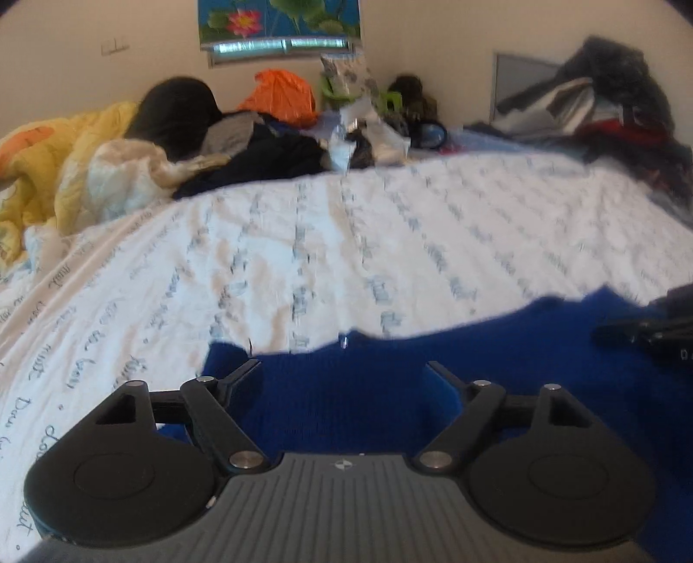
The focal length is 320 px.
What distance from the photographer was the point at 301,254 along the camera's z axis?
0.320 m

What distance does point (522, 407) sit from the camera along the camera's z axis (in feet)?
0.271

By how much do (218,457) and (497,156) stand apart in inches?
27.66

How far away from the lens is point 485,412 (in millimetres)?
79

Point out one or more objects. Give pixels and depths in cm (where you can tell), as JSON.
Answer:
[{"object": "deep blue knit garment", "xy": [498, 373], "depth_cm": 17.1}, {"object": "orange bag", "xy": [282, 98], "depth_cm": 116.1}, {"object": "yellow quilt", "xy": [48, 165]}]

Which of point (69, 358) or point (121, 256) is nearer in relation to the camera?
point (69, 358)

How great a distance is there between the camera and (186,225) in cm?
40.6

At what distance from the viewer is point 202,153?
2.244 ft

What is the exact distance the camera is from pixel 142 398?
0.262ft

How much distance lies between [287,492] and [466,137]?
0.907m

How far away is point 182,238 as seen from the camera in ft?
1.224

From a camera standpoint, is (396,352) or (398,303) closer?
(396,352)

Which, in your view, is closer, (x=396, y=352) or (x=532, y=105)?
(x=396, y=352)

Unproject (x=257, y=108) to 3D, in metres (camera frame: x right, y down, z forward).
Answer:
(-0.339, -0.733, 1.120)

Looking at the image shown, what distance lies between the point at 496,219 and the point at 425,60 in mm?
2611

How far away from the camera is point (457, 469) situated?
0.058 meters

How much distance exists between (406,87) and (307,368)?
9.022ft

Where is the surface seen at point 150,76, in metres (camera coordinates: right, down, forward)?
(-1.112, -1.242, 1.319)
